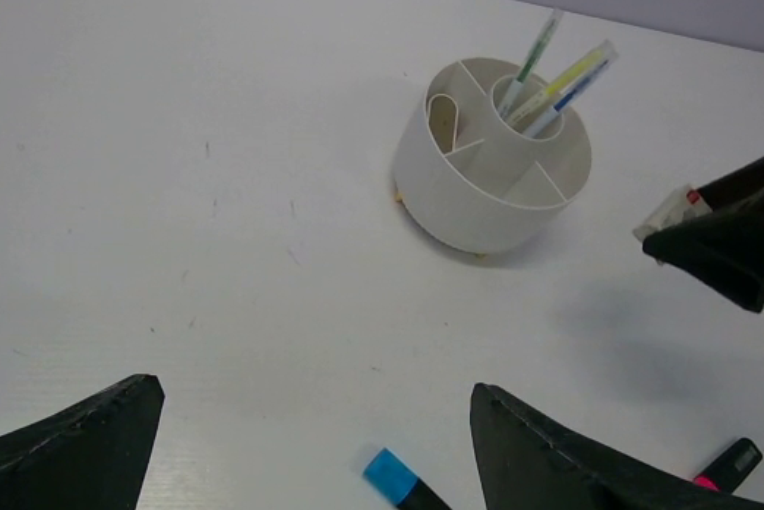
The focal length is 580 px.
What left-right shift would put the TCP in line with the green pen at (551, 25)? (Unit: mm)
Right: 158 millimeters
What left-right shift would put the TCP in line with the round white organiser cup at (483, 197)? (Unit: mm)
Right: 112 millimeters
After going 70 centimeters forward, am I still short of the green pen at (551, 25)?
No
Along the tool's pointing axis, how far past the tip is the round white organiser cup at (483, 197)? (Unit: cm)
About 25.9 centimeters
